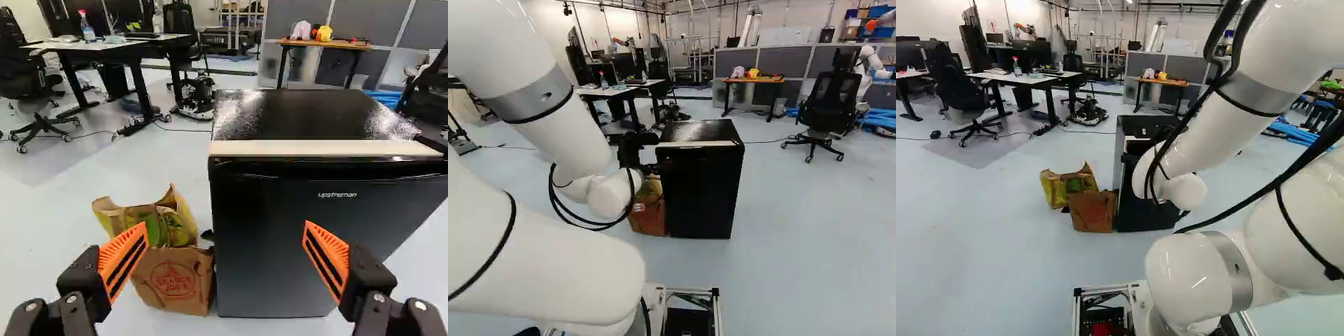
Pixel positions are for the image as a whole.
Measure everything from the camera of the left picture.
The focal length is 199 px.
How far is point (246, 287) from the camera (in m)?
0.614
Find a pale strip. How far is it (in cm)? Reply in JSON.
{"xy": [324, 148], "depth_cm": 34.9}
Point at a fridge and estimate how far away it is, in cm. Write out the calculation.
Pixel: (294, 197)
Endpoints: (211, 203), (441, 203)
Size in pixels = 441 - 211 = 230 px
Real size ≈ 44.0 cm
Distance from the camera = focal length · real size / size in pixels = 199 · 44.0 / 230 = 38.1 cm
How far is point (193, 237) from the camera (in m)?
1.042
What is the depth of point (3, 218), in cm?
119.6
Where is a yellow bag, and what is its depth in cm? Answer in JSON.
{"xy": [111, 215], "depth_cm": 92.1}
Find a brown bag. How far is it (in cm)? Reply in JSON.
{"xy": [172, 284], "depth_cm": 76.7}
